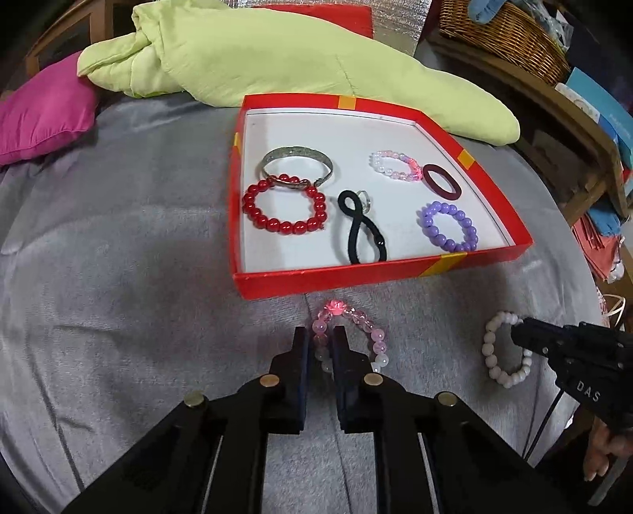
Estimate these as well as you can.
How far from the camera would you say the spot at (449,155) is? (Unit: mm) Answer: 266
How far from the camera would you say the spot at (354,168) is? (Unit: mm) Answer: 217
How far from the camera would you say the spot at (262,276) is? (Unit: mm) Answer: 123
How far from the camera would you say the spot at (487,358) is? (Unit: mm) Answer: 135
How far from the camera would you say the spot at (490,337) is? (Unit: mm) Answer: 140
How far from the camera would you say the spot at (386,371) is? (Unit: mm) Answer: 130
